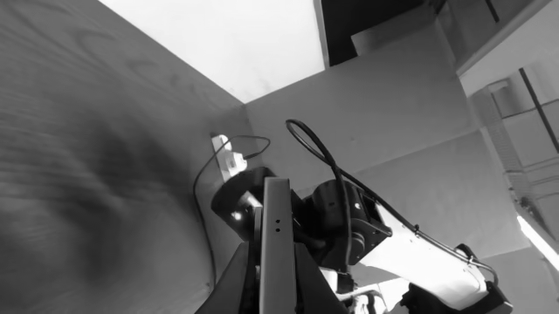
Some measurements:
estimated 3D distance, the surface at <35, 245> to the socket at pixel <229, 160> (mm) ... 461
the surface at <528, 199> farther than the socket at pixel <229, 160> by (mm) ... 1829
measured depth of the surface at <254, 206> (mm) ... 278
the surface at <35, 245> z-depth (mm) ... 259
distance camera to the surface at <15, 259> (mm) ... 241
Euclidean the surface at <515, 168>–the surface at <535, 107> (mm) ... 560
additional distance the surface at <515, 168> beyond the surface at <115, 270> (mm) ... 2257
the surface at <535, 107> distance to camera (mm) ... 2430
